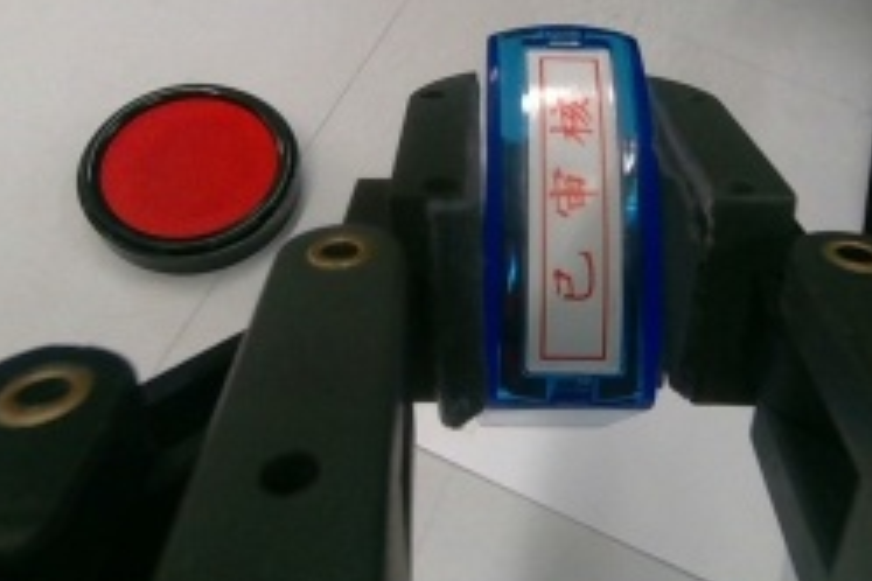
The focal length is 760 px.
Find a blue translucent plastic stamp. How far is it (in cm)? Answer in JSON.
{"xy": [572, 330], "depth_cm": 9.8}
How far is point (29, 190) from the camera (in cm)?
24.8
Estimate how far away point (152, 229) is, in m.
0.234
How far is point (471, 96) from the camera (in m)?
0.112
